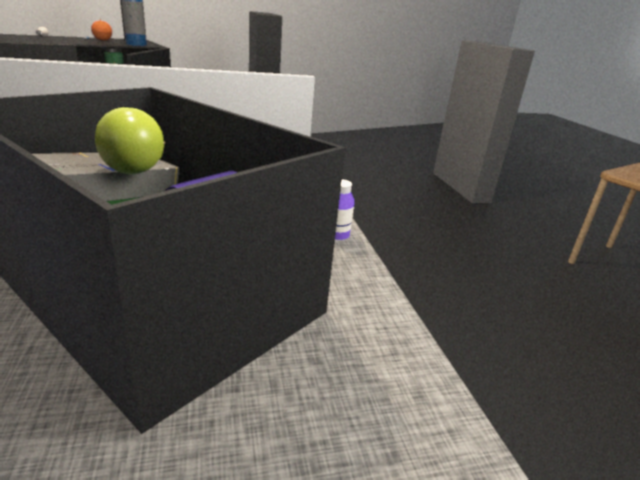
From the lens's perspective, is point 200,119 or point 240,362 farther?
point 200,119

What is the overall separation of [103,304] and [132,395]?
85mm

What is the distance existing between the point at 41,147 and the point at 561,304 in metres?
1.89

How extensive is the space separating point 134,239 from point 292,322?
247 millimetres

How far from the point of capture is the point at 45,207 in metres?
0.37

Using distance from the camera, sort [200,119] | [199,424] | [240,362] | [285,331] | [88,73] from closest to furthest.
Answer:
[199,424] → [240,362] → [285,331] → [200,119] → [88,73]

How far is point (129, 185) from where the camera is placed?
22.21 inches

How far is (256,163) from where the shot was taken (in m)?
0.57

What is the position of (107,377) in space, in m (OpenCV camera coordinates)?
(-0.197, 0.127, 0.408)

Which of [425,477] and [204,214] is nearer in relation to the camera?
[204,214]

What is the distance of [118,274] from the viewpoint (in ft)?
1.04

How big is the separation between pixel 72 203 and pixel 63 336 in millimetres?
207

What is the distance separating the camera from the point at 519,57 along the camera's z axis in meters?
2.37

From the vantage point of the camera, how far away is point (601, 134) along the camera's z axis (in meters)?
5.01

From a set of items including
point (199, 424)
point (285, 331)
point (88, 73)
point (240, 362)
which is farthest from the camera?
point (88, 73)

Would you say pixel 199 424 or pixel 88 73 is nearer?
pixel 199 424

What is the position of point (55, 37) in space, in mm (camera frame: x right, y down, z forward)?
(-1023, -783, 1706)

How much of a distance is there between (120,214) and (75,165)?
0.29 m

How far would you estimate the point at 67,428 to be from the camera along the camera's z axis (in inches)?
15.49

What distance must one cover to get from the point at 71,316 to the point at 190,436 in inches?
6.40

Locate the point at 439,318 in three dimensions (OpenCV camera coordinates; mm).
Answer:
(453, 297, 1671)

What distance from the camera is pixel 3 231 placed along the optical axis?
1.632ft

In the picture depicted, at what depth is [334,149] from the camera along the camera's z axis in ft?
1.52
